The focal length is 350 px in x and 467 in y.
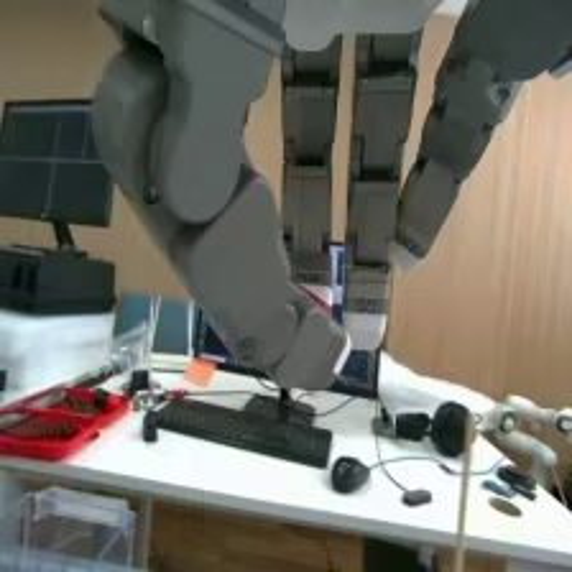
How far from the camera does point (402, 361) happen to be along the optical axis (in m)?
2.414

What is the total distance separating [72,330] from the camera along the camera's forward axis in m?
1.097

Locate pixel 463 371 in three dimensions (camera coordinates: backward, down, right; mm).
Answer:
(-2429, 457, 1211)

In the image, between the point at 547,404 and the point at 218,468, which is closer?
the point at 218,468

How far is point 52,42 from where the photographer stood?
2.719 m

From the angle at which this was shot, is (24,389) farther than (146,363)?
No

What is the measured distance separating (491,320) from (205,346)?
2.190 m

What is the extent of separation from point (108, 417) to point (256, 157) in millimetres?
2235

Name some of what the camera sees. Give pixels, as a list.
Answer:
- clear plastic box (80, 522)

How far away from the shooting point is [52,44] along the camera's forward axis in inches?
107.02

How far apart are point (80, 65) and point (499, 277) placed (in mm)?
3373

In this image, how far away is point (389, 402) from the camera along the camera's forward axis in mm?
1030

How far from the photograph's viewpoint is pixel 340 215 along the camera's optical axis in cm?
267.0

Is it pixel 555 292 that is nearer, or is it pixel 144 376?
pixel 144 376

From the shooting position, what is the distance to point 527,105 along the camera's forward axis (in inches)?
101.35

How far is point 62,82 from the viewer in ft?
8.888

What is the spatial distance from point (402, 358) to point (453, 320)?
1.360 feet

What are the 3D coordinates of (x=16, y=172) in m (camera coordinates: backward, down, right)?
(-1.215, -0.297, -0.957)
